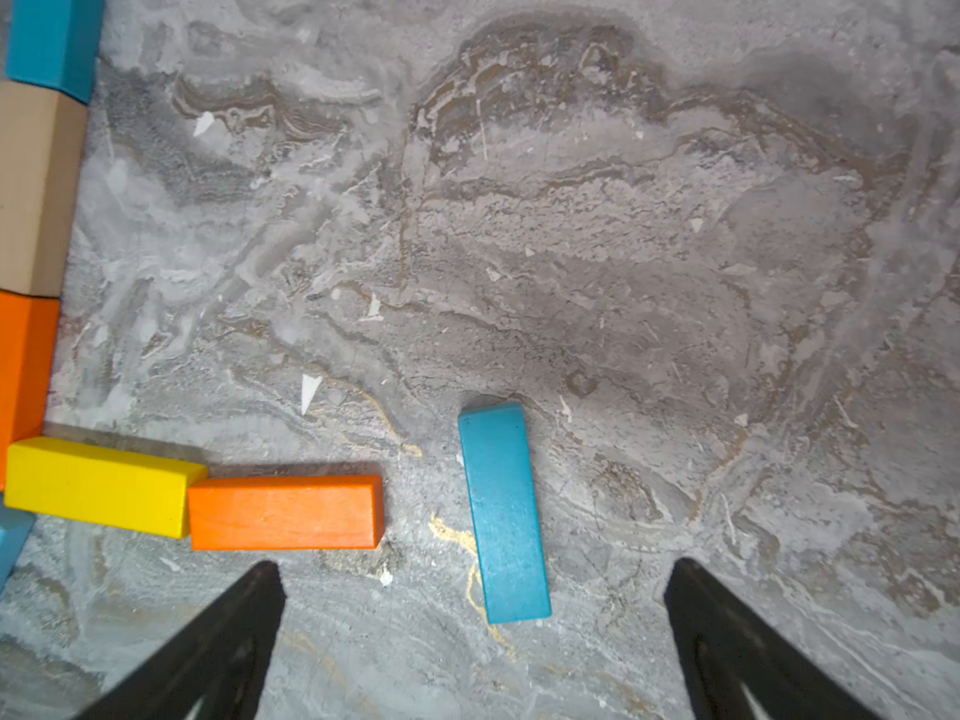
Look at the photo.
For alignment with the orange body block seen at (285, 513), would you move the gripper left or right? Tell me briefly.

Left, judging by the image.

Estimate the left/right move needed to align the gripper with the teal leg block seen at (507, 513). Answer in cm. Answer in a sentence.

I'd say 1.2 cm right.

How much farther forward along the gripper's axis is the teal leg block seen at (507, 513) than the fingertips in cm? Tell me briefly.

6.9 cm forward.

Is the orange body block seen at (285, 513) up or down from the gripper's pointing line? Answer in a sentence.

It's down.

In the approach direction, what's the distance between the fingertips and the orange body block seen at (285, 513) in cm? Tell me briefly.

Roughly 7.4 cm.

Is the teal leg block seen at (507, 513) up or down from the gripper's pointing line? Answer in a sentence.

Move the gripper down.

